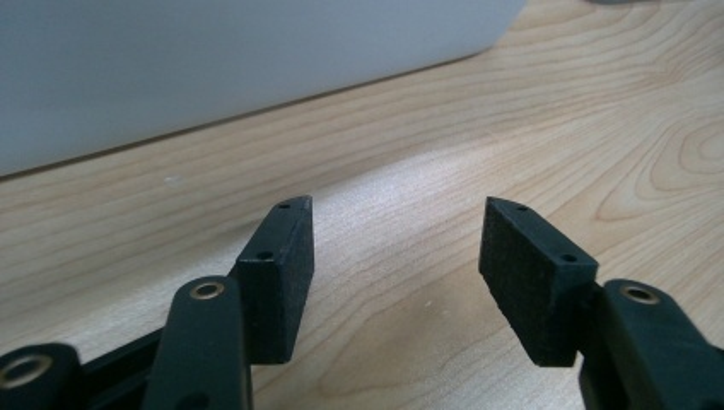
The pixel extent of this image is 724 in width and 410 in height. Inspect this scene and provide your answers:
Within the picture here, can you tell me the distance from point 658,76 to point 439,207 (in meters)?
0.199

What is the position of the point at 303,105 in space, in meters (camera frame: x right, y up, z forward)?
(-0.023, 0.039, 0.142)

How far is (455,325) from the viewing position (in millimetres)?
112

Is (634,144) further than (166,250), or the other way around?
(634,144)

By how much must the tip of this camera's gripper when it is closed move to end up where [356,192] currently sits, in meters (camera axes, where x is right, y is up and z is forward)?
(-0.012, 0.012, 0.015)

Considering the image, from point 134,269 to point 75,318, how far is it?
1.6cm

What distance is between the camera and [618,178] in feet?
0.552

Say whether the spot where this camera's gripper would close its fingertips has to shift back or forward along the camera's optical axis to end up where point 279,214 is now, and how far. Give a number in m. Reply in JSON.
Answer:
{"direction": "back", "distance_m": 0.028}

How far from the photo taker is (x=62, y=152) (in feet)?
0.334

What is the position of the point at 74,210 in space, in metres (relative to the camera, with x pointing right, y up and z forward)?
(-0.079, -0.001, 0.101)

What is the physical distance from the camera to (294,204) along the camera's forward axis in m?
0.091

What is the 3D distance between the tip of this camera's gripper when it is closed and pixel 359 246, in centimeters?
1.3

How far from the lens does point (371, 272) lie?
114mm

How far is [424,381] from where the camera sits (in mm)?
102

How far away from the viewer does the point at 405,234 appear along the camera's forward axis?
0.124 m

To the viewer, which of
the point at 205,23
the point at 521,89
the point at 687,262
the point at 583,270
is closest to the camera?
the point at 583,270

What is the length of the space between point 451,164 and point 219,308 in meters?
0.108

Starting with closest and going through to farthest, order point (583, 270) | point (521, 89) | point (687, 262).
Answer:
1. point (583, 270)
2. point (687, 262)
3. point (521, 89)

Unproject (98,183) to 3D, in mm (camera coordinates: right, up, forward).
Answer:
(-77, 6, 107)

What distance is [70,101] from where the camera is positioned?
0.294 feet

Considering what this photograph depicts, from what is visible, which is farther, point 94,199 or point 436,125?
point 436,125

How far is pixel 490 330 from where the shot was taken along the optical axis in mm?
115

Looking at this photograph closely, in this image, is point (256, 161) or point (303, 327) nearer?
point (303, 327)

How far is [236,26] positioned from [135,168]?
0.174 feet

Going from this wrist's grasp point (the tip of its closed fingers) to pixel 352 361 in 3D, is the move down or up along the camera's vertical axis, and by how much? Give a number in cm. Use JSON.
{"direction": "down", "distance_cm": 3.5}

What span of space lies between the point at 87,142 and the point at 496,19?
163 mm

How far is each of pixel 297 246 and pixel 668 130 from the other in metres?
0.222
